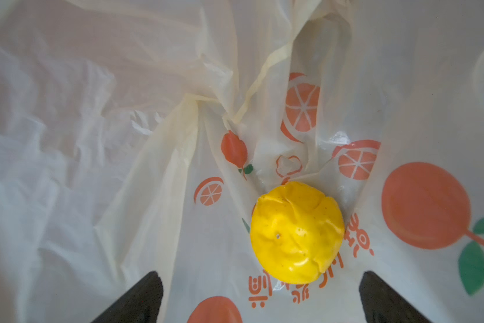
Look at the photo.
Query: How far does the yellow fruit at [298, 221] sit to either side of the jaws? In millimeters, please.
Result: right: 26 millimeters
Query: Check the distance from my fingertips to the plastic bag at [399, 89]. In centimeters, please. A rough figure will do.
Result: 17 centimeters
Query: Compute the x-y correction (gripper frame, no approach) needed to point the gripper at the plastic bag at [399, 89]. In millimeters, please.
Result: right: 109 millimeters / up: 71 millimeters
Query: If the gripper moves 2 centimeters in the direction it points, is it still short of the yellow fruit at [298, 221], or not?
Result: yes
